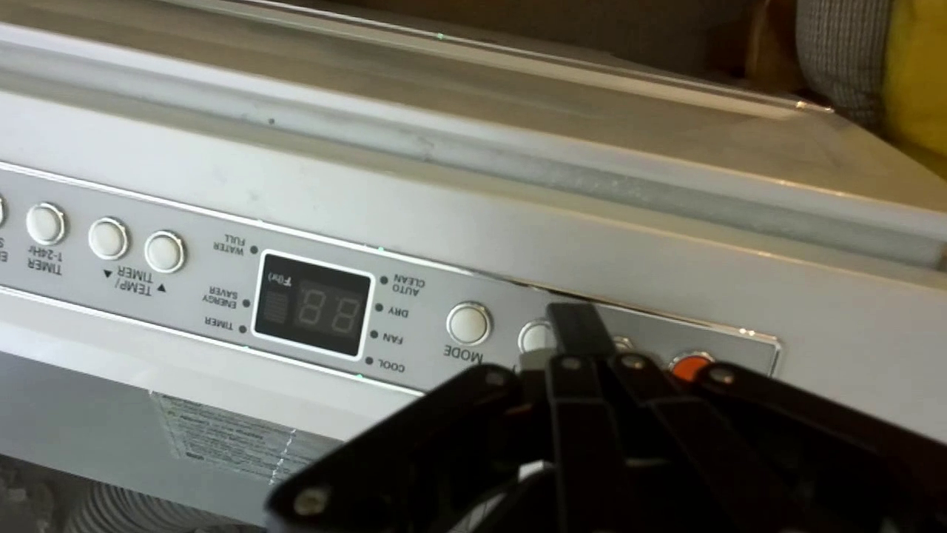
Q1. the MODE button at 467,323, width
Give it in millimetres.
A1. 15

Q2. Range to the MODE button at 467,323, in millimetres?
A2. 189

